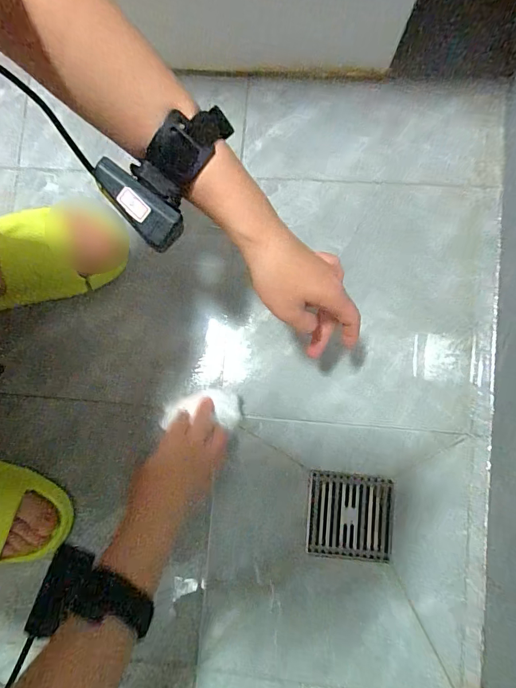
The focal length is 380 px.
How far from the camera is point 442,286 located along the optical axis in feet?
1.535

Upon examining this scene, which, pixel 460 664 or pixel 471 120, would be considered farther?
pixel 471 120

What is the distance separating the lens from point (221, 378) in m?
0.473

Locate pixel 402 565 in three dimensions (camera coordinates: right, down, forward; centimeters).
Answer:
(16.8, 25.9, 43.0)

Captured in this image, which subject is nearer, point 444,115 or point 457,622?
point 457,622

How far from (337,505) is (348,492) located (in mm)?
21

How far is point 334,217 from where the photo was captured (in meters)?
0.492

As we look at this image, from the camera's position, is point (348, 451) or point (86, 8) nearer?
point (86, 8)

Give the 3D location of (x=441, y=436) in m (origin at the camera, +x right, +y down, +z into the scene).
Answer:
(0.217, 0.111, 0.447)

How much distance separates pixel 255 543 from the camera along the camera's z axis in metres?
0.448

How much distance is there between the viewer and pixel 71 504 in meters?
0.449

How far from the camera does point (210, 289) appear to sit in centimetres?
49.4

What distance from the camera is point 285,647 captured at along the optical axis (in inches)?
16.74

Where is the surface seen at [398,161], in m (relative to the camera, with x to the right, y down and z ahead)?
(0.175, -0.223, 0.494)

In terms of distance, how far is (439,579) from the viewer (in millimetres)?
426

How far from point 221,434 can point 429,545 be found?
27.6 cm

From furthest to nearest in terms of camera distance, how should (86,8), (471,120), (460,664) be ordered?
(471,120) > (460,664) > (86,8)

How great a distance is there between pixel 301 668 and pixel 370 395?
32.5 centimetres

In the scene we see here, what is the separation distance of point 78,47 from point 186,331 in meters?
0.296

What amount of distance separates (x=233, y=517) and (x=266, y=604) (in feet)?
0.354

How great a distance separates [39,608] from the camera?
303 millimetres

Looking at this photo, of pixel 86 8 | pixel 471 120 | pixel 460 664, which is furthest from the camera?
pixel 471 120

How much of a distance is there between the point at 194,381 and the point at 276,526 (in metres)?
0.203
